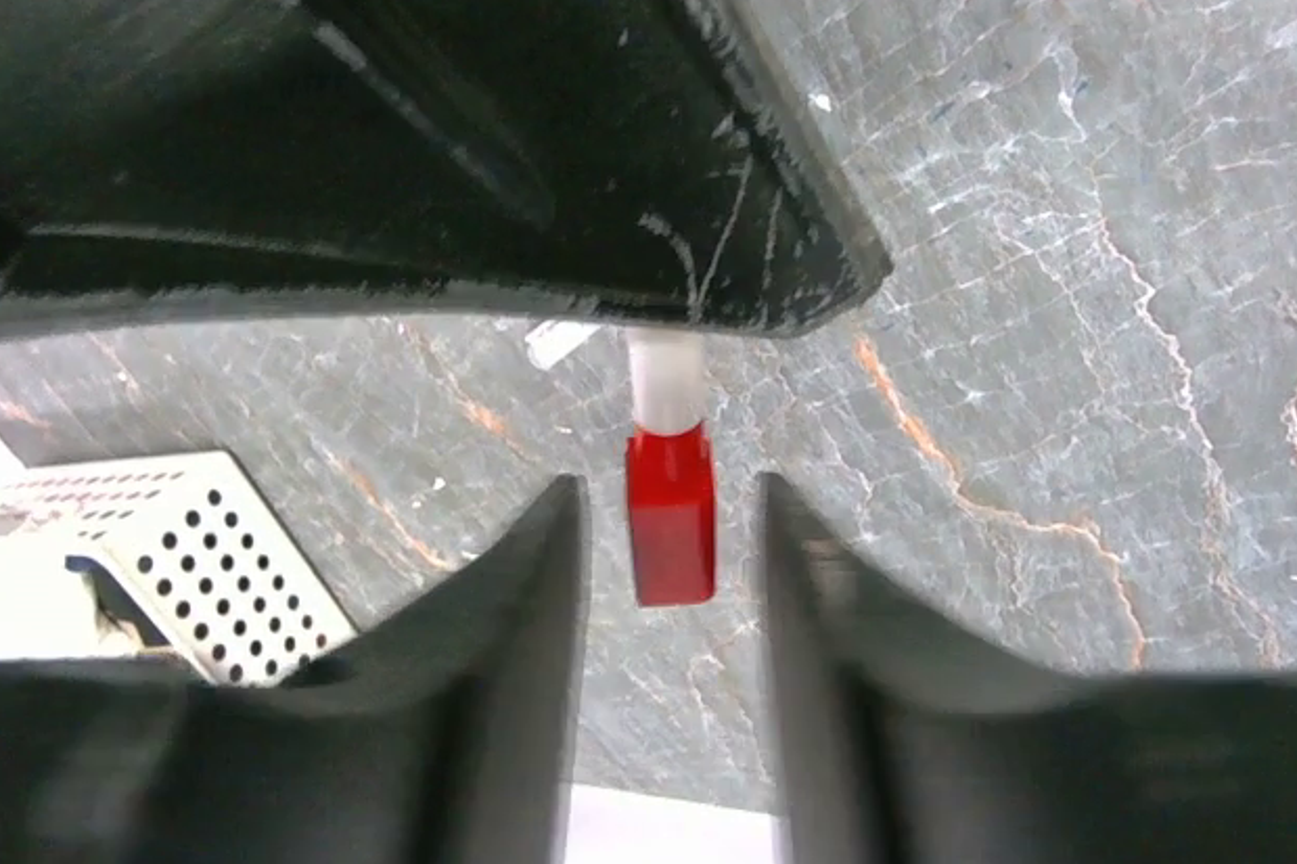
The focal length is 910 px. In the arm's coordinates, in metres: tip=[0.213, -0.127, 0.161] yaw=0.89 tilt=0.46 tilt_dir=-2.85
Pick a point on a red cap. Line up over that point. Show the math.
Red cap: at (670, 480)
Where the gripper would land: (868, 150)
Offset right in the image ≈ 0.010 m, after correcting for the viewing angle (in raw pixels, the point is left of the landing spot)
Offset up in the image ≈ 0.025 m, after correcting for the viewing angle (in raw pixels, the point is below the landing spot)
Image right, in the arm's axes = (cos(yaw), sin(yaw)) = (cos(0.89), sin(0.89)) = (0.629, 0.777)
Image up, in the arm's axes = (-sin(yaw), cos(yaw)) = (-0.777, 0.629)
Move = offset right × image right + offset up × image up = 0.010 × (0.629, 0.777) + 0.025 × (-0.777, 0.629) = (-0.013, 0.023) m
Target = tip + move = (0.213, -0.127) + (-0.013, 0.023) = (0.200, -0.104) m
Distance to move = √((-0.013)² + 0.023²) = 0.026 m
Lined up before moving (within 0.02 m)? 0.026 ≥ 0.02, so no
